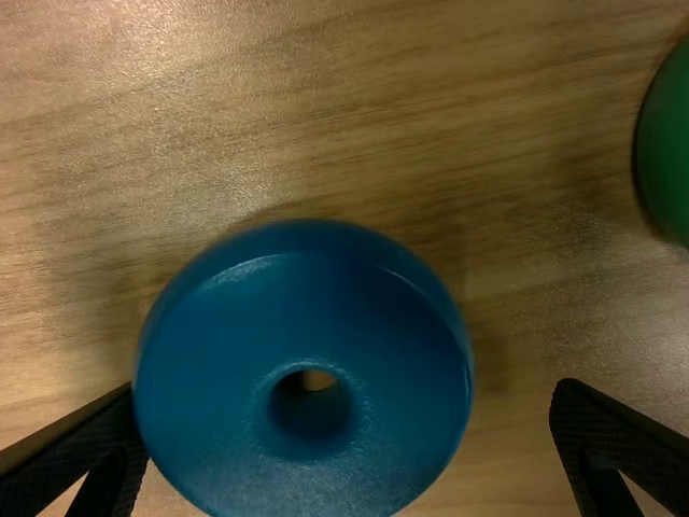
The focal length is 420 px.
Question: What's the z-distance of the point at (115, 488) from the camera? Use a full sentence.
Answer: From where the picture was taken, the point at (115, 488) is about 2.7 in away.

Question: From where this photo was taken, how far away is the point at (222, 409)? Use a full sentence.
Answer: The camera depth at the point at (222, 409) is 2.9 in.

Question: Checking: how far is the point at (454, 446) from my camera right now? Use a full sentence.
Answer: In camera coordinates, the point at (454, 446) has a depth of 3.2 in.

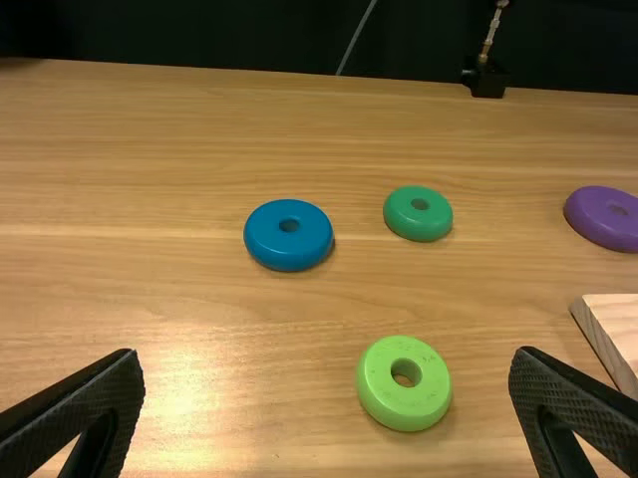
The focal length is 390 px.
Question: What's the z-distance of the point at (352, 198) from the camera? Use a full sentence.
Answer: From where the picture was taken, the point at (352, 198) is about 14.0 in away.

Question: From where this photo was taken, how far away is the point at (291, 78)? Use a full sentence.
Answer: The camera depth at the point at (291, 78) is 21.8 in.

Question: Checking: how far is the point at (166, 449) from my camera right now? Use a full sentence.
Answer: In camera coordinates, the point at (166, 449) has a depth of 7.5 in.

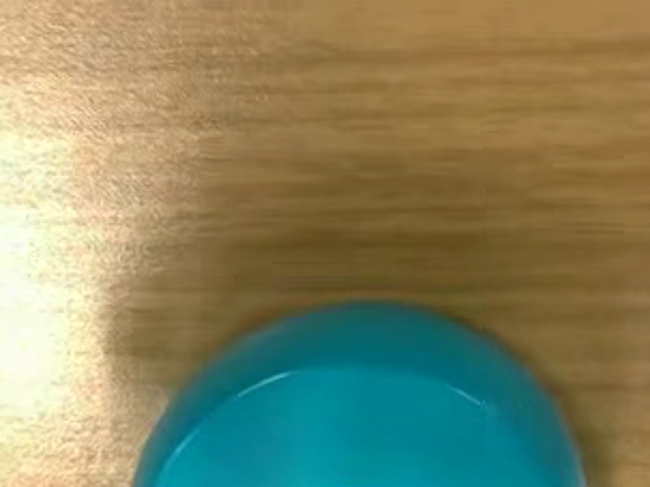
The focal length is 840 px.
Question: What's the z-distance of the point at (359, 209) from the camera? Use a full sentence.
Answer: From where the picture was taken, the point at (359, 209) is about 4.5 in away.

Question: From where this photo was taken, how far away is the point at (357, 378)? Use a full sentence.
Answer: The camera depth at the point at (357, 378) is 4.0 in.

Question: Checking: how far is the point at (93, 423) from my camera right now? Use a full sentence.
Answer: In camera coordinates, the point at (93, 423) has a depth of 5.0 in.

